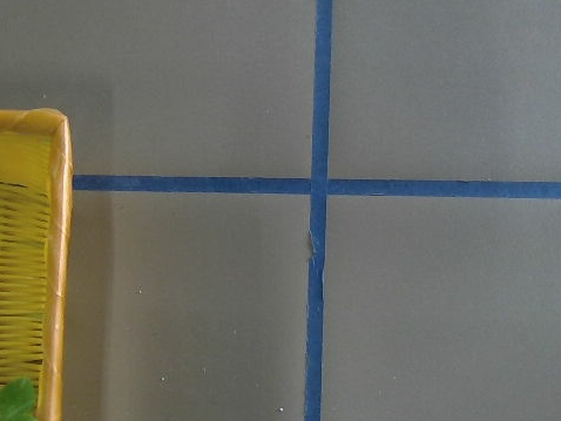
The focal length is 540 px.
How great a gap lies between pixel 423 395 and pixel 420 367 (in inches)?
0.69

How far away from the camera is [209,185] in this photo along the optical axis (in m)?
0.348

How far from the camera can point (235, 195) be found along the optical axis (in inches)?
13.66

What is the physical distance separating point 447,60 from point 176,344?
0.810ft

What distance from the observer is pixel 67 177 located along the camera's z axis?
0.293m

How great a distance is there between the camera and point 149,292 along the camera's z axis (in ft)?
1.144

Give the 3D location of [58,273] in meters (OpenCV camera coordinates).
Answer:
(-0.117, 0.033, 0.289)

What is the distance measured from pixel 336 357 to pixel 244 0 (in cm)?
23.4

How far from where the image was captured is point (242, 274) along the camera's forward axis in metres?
0.344

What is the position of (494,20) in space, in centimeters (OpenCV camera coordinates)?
(13.3, -11.8, 33.5)

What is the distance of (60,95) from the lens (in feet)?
1.186

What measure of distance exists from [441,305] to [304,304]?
8.5cm

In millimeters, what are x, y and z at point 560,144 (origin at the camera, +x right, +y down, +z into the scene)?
(172, -40, 328)

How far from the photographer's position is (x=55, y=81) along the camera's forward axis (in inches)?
14.26

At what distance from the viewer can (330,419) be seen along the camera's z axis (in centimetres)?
33.6

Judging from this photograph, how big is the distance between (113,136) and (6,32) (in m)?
0.101

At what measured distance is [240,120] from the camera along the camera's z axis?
1.145 feet

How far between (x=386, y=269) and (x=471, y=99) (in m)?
0.118
